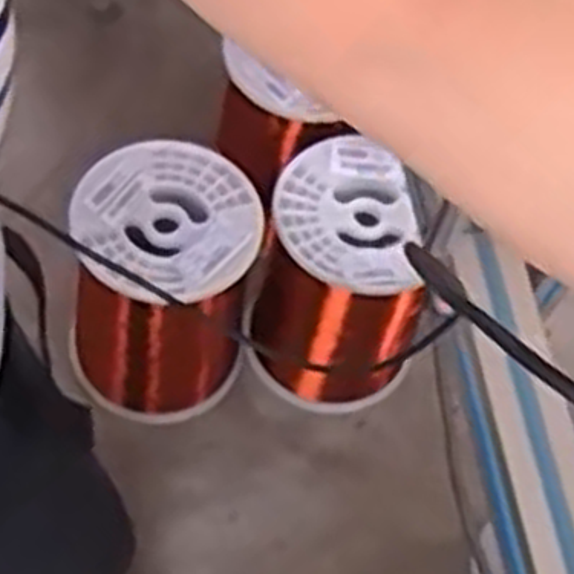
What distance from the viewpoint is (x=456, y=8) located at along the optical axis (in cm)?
26.4

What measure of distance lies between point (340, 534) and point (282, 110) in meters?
0.523

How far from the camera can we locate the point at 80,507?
0.793 m

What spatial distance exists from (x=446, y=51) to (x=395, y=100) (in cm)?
1.8

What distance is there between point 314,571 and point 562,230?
114.5cm

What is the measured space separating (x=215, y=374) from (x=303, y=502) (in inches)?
7.83

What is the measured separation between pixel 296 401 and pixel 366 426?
9.6cm

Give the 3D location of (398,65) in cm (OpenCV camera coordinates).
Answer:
(2.6, -5.2, 27.1)

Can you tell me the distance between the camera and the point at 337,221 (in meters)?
1.284

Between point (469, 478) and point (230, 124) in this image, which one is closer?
point (469, 478)

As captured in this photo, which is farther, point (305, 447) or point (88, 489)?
point (305, 447)

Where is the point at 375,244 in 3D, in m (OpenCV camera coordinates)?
(0.099, -0.048, 1.282)

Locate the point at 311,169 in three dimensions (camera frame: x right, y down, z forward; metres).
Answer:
(0.027, -0.136, 1.313)

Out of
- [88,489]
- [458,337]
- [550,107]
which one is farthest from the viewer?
[88,489]

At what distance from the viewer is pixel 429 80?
0.272 metres

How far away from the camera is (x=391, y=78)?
0.275m

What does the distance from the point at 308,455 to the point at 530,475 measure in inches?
34.78

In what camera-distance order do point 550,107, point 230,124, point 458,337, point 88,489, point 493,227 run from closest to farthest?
point 550,107 < point 493,227 < point 458,337 < point 88,489 < point 230,124

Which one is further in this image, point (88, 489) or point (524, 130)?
point (88, 489)

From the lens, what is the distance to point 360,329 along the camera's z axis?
1472 mm

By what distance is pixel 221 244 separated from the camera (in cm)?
124.7

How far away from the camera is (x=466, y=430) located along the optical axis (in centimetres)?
62.0

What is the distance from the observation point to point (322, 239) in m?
1.268
